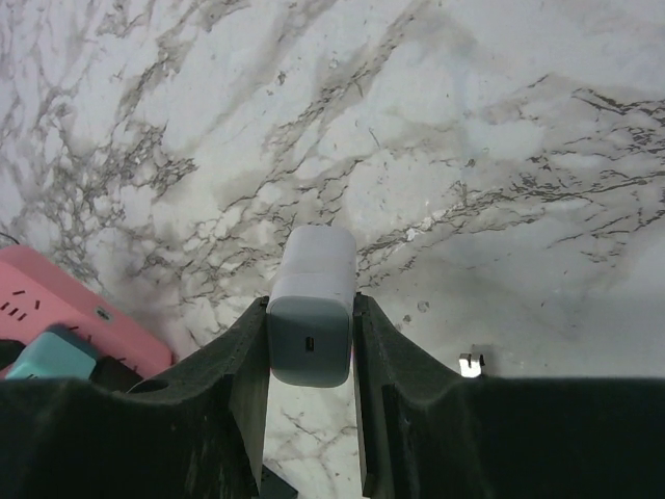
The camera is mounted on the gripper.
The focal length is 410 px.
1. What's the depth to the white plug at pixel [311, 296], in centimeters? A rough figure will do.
about 12 centimeters
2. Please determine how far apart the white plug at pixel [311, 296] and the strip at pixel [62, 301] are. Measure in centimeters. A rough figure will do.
about 25 centimeters
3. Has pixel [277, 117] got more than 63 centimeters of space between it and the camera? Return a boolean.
false
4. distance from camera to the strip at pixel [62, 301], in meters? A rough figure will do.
about 0.28 meters
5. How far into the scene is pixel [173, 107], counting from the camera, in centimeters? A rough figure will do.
about 33 centimeters
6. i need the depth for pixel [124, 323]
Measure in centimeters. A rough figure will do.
about 32 centimeters
